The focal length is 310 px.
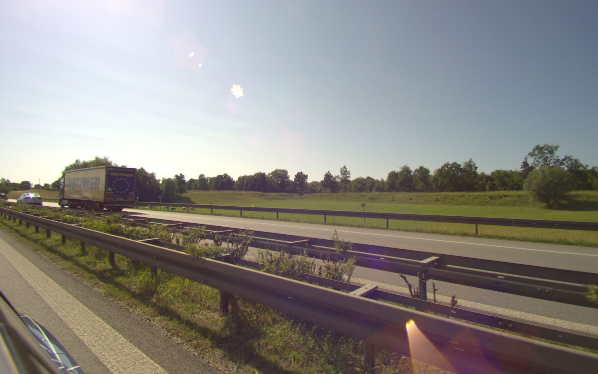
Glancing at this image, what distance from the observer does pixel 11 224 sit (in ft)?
49.6

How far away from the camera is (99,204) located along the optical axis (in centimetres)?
2836

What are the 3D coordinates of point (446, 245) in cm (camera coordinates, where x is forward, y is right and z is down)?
(991, 486, 183)

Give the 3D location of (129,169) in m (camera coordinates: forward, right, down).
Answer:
(26.72, -14.17, -1.39)

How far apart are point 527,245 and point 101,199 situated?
30374 mm

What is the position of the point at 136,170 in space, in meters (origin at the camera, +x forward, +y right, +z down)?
(27.53, -14.01, -1.29)

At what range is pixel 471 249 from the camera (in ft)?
30.3

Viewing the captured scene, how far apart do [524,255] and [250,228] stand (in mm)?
10504

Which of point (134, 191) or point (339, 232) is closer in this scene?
point (339, 232)

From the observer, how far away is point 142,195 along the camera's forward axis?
91.1 ft

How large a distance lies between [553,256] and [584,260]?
582 mm

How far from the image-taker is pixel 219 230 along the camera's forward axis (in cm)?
1373

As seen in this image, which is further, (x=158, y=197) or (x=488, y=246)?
(x=158, y=197)

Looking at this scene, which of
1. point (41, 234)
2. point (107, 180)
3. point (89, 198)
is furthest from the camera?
point (89, 198)

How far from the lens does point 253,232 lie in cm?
1295

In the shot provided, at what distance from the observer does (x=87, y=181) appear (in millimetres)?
30837

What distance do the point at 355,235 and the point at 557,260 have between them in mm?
6185

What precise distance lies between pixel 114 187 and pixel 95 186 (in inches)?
184

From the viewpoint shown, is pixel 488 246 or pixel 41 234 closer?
pixel 488 246

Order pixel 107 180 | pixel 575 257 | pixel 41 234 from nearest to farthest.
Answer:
pixel 575 257, pixel 41 234, pixel 107 180

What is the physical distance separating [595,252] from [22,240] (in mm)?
17482

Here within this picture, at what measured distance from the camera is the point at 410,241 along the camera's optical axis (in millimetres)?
10728

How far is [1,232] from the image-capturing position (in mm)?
12489
